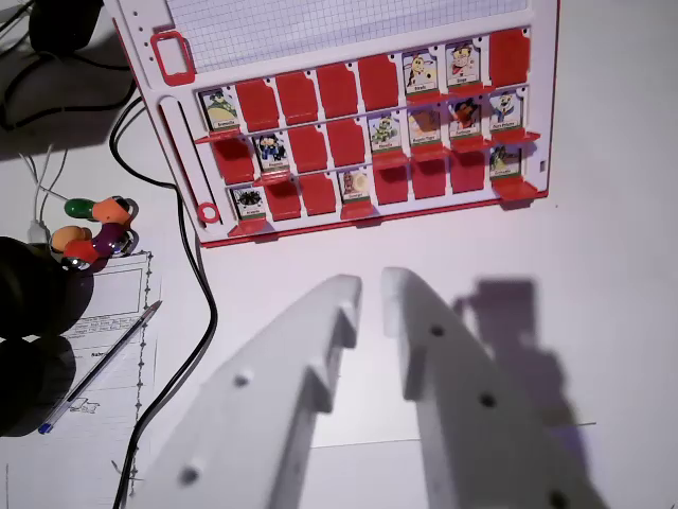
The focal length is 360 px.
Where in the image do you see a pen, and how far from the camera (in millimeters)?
(101,366), 321 millimeters

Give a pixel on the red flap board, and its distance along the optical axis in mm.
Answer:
(357,130), 289 mm

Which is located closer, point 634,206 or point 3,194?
point 634,206

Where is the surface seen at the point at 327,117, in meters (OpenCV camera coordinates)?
(-0.010, -0.096, 0.284)

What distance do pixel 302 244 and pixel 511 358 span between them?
0.633 feet

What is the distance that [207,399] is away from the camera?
0.060 m

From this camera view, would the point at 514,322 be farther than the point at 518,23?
Yes

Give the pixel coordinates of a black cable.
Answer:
(213, 309)

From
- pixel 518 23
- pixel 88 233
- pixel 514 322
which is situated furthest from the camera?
pixel 88 233

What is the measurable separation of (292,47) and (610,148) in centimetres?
28.1

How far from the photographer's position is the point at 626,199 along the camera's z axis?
11.98 inches

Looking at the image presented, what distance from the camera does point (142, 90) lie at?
278mm

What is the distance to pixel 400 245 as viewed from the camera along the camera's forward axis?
320 mm

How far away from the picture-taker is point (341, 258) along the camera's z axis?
1.060ft

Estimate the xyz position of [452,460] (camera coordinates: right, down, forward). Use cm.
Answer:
(1.5, 3.0, 5.0)

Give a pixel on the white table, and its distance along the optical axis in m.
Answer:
[616,318], 0.277 m

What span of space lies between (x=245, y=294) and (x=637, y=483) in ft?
1.046

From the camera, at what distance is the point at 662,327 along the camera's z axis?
0.886 ft

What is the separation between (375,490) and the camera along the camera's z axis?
264mm

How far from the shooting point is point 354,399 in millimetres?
286

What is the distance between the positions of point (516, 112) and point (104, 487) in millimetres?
439
